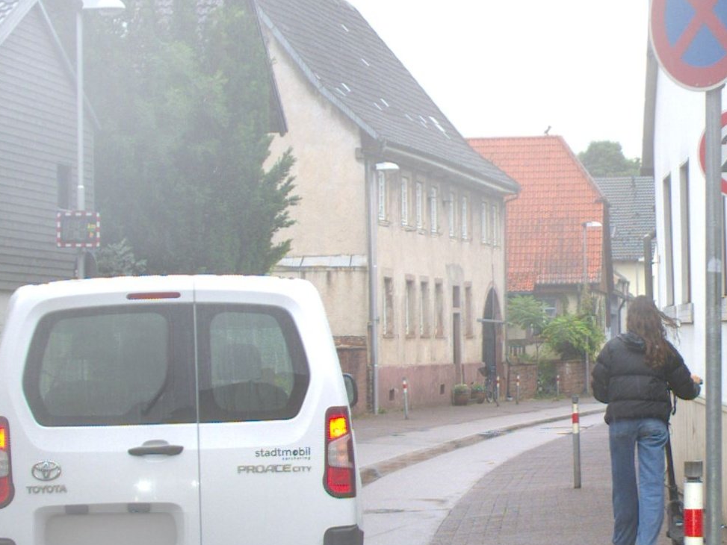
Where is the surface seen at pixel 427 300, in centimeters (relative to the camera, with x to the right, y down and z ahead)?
(174, 75, 6933)

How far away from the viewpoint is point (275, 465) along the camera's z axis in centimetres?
1122

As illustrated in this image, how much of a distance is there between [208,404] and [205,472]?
31 centimetres

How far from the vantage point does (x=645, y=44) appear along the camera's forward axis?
9449 mm

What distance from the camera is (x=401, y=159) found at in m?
65.8

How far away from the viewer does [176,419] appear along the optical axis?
11.2 m

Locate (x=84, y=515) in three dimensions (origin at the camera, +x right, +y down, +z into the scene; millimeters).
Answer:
(-1217, 1056, 11199)

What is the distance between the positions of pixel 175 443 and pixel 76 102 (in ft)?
95.3

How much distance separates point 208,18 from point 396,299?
2059 centimetres

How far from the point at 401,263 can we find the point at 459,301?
829cm

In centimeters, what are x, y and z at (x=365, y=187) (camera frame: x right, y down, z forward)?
(5, -216, 6535)

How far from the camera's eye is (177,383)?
442 inches

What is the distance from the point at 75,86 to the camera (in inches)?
1567

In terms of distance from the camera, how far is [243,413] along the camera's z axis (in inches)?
444

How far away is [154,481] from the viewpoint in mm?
11148

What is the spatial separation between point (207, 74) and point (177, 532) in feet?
108

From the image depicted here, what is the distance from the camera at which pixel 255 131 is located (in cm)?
4527
